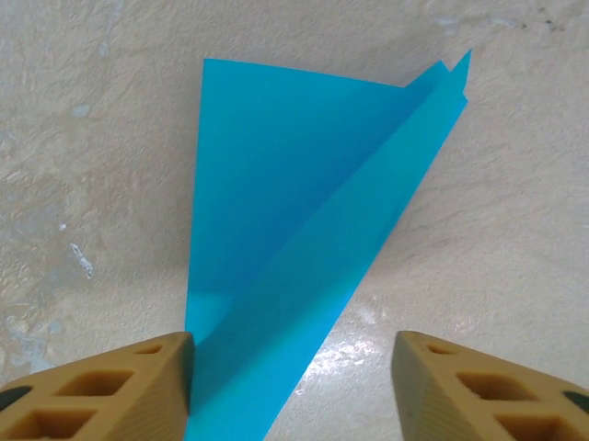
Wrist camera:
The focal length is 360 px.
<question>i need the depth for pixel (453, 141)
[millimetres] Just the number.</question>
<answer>117</answer>
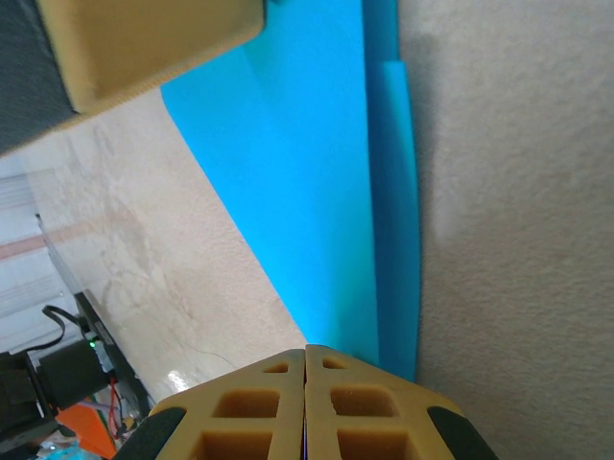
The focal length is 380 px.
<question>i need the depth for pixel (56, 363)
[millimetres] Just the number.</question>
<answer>395</answer>
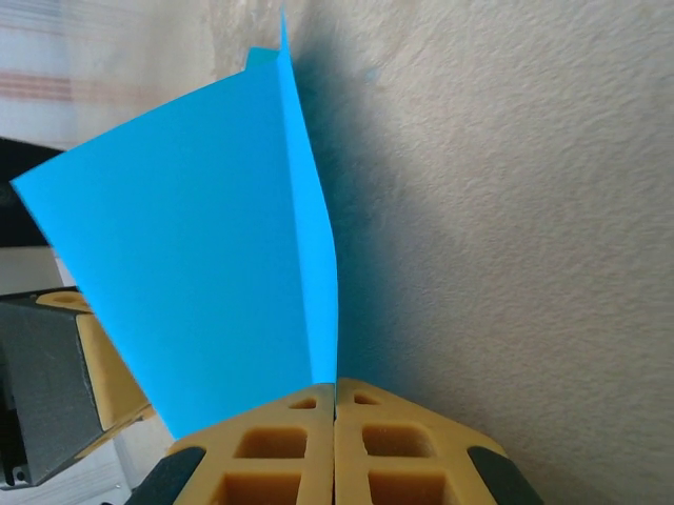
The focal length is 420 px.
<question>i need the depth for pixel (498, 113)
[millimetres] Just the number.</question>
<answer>70</answer>
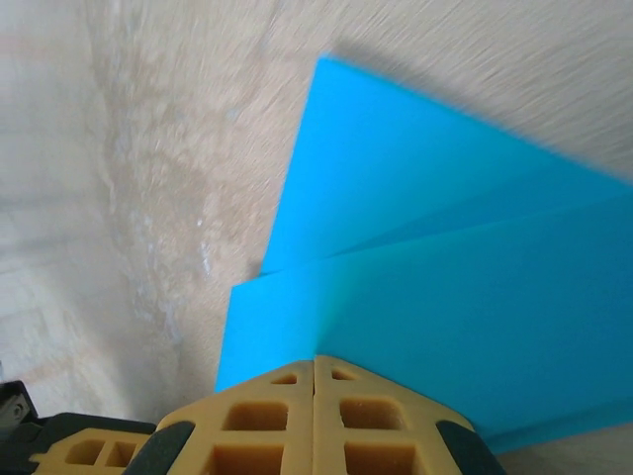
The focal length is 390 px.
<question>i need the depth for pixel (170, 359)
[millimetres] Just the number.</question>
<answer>154</answer>
